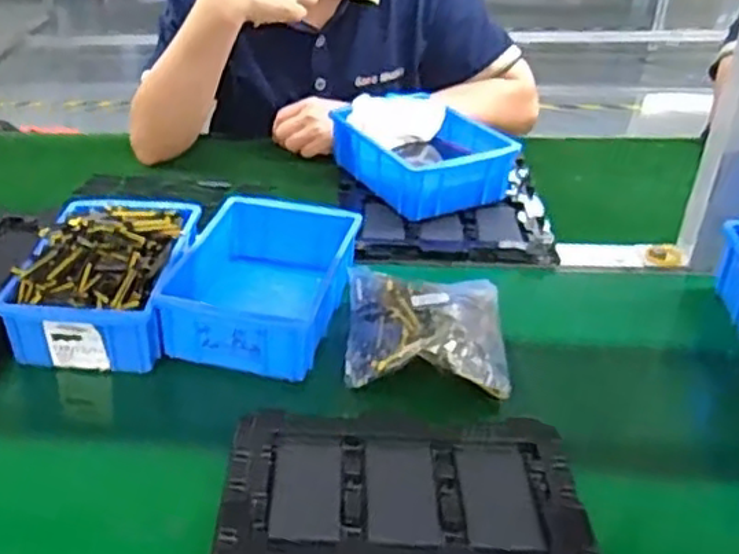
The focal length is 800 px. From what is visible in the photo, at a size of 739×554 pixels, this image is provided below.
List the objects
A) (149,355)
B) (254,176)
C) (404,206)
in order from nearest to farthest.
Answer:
(149,355), (404,206), (254,176)

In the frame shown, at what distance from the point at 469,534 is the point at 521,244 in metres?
0.409

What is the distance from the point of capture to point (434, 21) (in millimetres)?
1087

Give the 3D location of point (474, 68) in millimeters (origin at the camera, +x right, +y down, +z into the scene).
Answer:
(129, -272, 1101)

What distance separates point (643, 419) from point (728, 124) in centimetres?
30.9

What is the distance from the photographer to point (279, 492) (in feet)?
1.641

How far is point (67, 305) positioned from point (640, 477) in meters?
0.697

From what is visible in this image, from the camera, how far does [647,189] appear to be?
100.5 cm

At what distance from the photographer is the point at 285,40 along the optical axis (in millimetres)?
1049

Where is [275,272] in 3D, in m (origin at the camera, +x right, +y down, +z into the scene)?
(-0.097, -0.003, 0.787)

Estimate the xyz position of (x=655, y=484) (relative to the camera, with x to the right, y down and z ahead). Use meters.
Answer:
(0.323, 0.242, 0.975)

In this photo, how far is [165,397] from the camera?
65.3 centimetres

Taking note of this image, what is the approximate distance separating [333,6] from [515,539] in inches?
30.19

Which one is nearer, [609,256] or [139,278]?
[139,278]

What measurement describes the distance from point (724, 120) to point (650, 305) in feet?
0.615

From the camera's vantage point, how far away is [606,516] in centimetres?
100.3

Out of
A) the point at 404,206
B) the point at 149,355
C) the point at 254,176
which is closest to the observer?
the point at 149,355

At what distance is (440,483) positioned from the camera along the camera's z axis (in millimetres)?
518

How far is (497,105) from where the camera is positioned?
3.624ft

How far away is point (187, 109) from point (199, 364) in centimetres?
41.3

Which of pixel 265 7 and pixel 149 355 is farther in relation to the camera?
pixel 265 7

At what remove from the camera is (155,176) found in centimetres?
99.2

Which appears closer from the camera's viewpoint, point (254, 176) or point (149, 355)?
point (149, 355)
